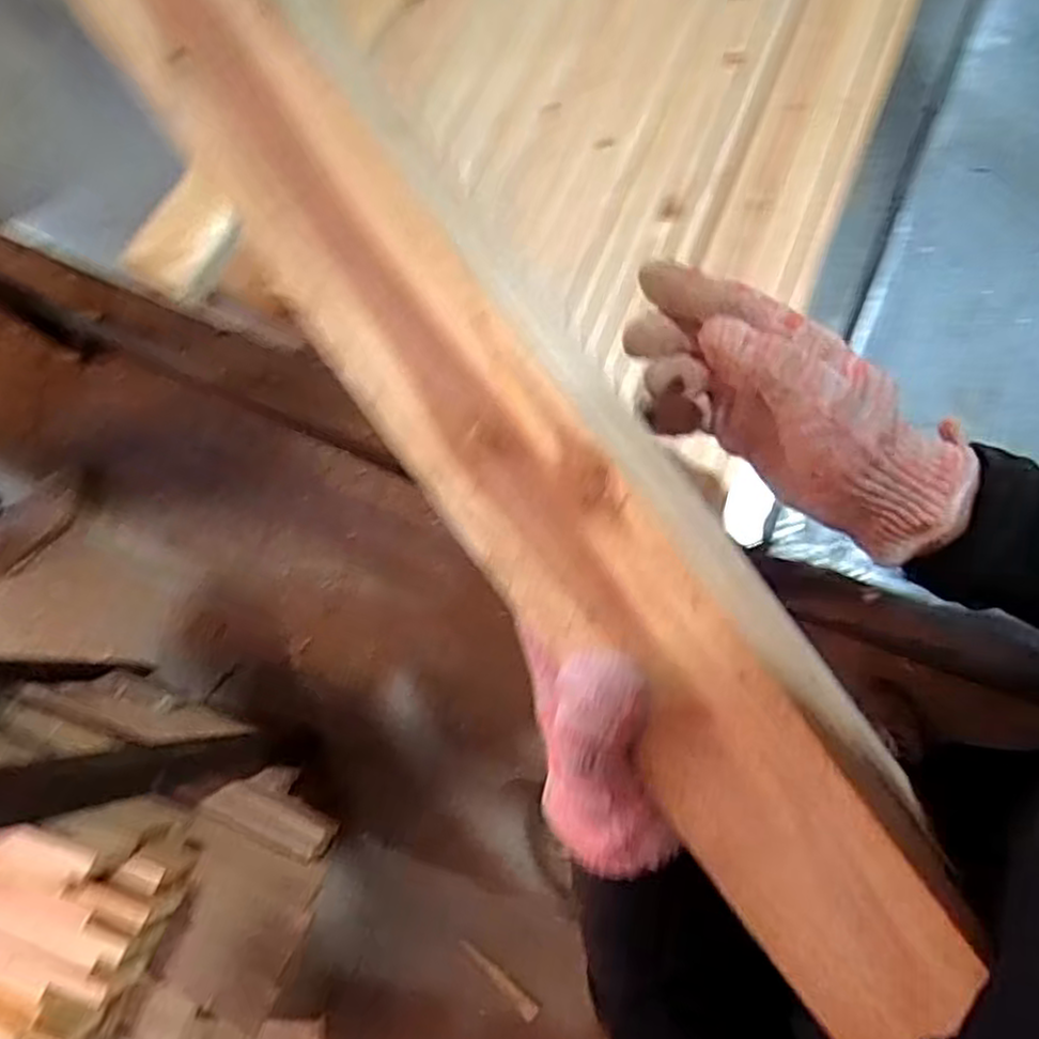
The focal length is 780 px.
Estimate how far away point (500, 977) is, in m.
1.115
